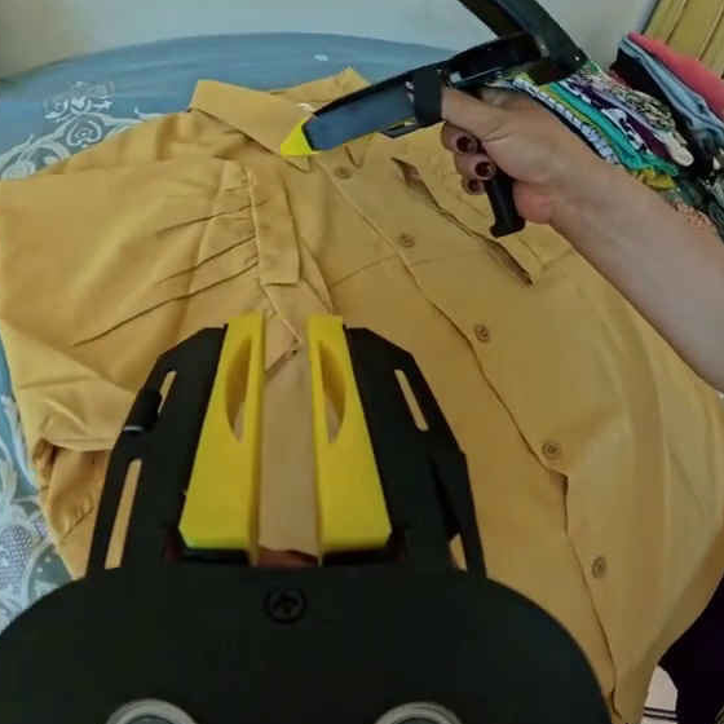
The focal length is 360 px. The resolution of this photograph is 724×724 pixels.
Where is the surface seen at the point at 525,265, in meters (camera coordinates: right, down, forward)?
(0.167, -0.091, 0.342)

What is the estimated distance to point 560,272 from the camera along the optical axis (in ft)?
1.193

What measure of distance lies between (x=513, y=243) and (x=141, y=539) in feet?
1.276

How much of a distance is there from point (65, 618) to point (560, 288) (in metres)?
0.421

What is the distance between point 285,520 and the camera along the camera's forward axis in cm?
19.3

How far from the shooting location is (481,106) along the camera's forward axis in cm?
15.7

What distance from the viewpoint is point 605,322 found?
0.353m

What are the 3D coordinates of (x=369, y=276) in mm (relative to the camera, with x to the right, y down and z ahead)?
(7, -69, 287)

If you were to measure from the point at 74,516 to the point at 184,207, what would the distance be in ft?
0.785

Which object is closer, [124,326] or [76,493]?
[76,493]

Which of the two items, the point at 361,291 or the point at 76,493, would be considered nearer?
the point at 76,493

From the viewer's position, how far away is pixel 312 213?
0.298 m

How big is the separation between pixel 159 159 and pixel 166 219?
8.9 centimetres

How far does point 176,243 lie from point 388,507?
24.9 centimetres

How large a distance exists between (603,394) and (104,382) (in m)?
0.397

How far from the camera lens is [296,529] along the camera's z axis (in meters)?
0.193

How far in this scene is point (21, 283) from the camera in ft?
0.584

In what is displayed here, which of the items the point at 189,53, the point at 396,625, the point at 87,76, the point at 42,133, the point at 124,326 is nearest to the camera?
the point at 396,625

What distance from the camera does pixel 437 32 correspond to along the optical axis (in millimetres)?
630

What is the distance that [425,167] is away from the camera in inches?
14.57

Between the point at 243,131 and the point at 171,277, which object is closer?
the point at 171,277

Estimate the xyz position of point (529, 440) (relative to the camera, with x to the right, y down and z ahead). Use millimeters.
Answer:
(130, 60, 266)

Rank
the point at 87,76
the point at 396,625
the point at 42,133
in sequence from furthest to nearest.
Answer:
the point at 87,76
the point at 42,133
the point at 396,625
